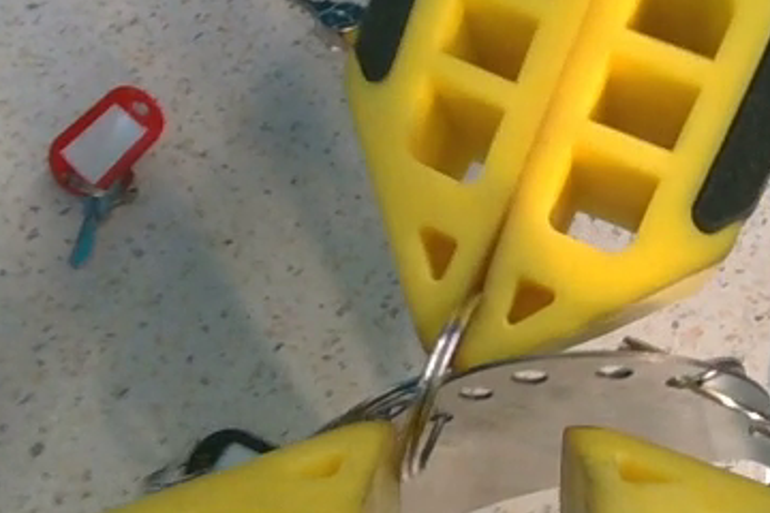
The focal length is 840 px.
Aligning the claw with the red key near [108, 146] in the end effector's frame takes 120 mm to the left and 43 mm down.
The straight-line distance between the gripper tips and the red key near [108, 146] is 214 mm.
